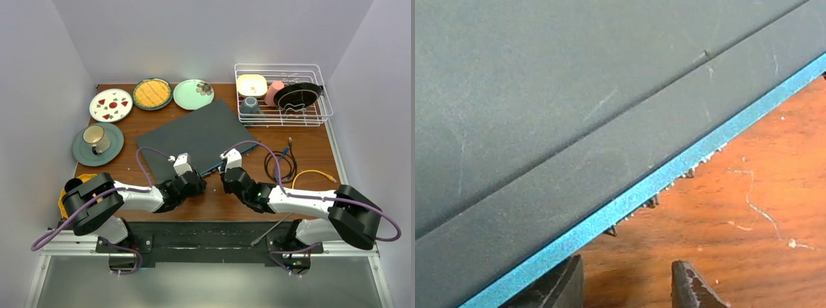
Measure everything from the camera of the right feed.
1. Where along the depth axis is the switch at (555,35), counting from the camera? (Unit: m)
0.105 meters
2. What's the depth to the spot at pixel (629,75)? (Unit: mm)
112 millimeters
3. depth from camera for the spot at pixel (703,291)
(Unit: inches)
4.4 inches
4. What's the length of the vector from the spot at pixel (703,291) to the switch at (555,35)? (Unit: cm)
6.5 centimeters
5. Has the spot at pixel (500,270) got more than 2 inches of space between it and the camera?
Yes
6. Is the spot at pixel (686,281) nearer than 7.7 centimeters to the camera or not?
No
